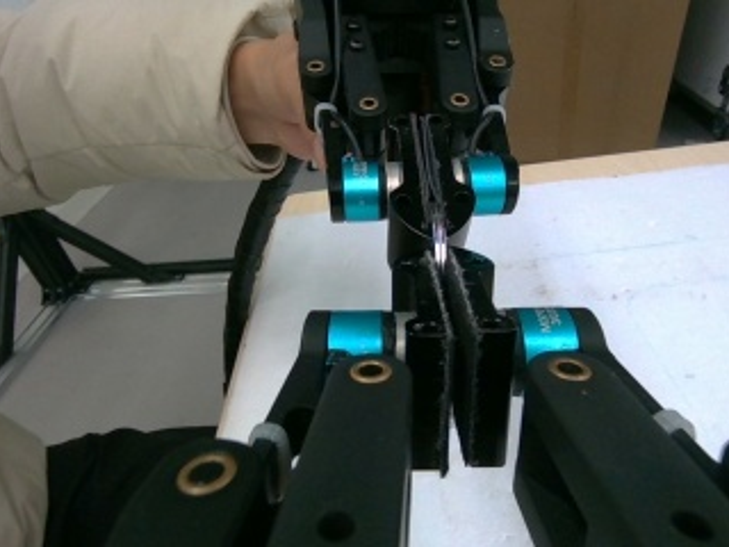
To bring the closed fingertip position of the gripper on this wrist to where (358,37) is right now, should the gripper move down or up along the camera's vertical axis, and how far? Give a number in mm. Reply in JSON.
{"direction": "up", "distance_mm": 80}

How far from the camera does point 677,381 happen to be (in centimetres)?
31.0

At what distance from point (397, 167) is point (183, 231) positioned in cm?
194.8

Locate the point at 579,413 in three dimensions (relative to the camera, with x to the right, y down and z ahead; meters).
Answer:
(0.027, 0.018, 0.061)

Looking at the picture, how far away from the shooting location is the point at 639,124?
1.775m

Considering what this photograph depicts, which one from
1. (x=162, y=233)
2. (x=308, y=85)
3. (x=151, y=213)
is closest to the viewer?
(x=308, y=85)

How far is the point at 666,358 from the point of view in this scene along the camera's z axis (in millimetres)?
325

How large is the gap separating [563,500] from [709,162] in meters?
0.629

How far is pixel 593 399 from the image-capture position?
6.3 cm

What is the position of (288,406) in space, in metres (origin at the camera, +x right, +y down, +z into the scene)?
(-0.012, 0.021, 0.078)

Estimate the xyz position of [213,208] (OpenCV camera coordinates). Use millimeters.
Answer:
(-621, -268, 2070)

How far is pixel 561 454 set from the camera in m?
0.060

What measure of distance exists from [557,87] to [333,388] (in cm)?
191.3

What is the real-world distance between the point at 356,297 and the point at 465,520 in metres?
0.208

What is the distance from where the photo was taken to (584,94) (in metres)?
1.734

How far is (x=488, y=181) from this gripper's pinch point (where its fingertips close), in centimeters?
3.6

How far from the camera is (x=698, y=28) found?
189.8cm

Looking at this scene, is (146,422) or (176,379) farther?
(176,379)

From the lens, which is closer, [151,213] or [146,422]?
[146,422]

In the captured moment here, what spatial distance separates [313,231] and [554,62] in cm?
151.5

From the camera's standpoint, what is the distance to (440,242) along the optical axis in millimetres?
101

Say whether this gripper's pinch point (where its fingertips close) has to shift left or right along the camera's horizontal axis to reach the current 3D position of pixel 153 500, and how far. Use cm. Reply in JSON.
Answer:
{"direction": "left", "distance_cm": 3.6}

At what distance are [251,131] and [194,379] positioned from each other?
1091mm

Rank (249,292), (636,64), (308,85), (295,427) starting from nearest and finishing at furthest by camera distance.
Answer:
(295,427) → (308,85) → (249,292) → (636,64)

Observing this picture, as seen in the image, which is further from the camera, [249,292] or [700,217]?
[700,217]

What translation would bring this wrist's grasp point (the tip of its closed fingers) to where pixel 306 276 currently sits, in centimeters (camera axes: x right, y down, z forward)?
(-6.7, -0.3, 35.1)

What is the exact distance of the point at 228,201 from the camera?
6.905 ft
